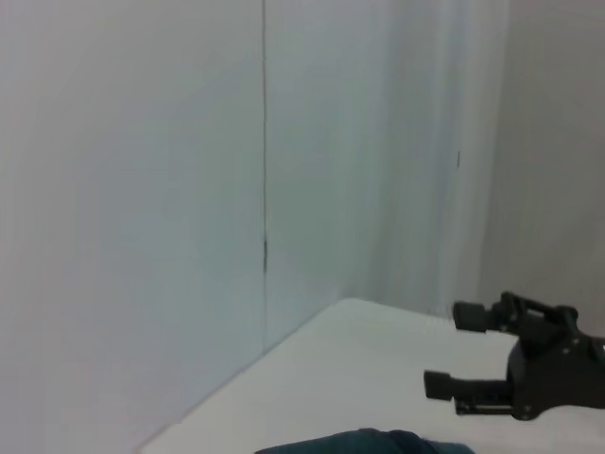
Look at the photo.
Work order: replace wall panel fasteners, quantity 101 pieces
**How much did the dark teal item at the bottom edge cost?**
The photo can't tell me its price.

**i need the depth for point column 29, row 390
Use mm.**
406

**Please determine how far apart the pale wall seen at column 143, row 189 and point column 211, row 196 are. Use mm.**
88

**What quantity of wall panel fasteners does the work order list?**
The work order lists 101 pieces.

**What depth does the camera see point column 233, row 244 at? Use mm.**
586

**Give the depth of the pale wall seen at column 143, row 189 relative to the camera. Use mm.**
464

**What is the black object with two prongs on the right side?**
A robot gripper

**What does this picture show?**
A black two-fingered gripper reaches in from the right over a plain white surface bordered by pale upright panels, with a bit of dark teal material at the bottom edge.

